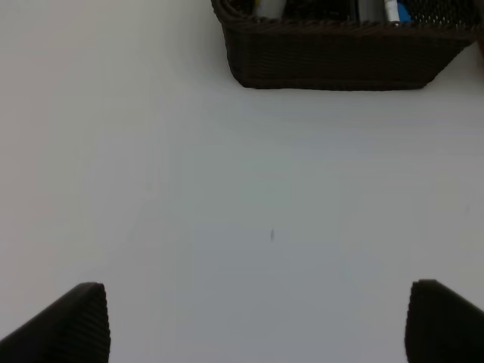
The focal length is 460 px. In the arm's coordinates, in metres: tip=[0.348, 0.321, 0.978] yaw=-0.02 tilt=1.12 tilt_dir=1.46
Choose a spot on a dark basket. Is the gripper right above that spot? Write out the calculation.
Dark basket: pixel (340, 53)
Where the gripper would land: below the image
Offset right in the image ≈ 0.123 m
Offset up in the image ≈ 0.352 m
Image right, in the arm's axes = (cos(yaw), sin(yaw)) = (cos(-0.02), sin(-0.02)) = (1.000, -0.020)
Image up, in the arm's axes = (-sin(yaw), cos(yaw)) = (0.020, 1.000)
Move = offset right × image right + offset up × image up = 0.123 × (1.000, -0.020) + 0.352 × (0.020, 1.000) = (0.130, 0.350) m
New position = tip + move = (0.348, 0.321) + (0.130, 0.350) = (0.478, 0.671) m
Distance to move = √(0.130² + 0.350²) = 0.373 m
Lined up (within 0.02 m)? 0.373 ≥ 0.02, so no
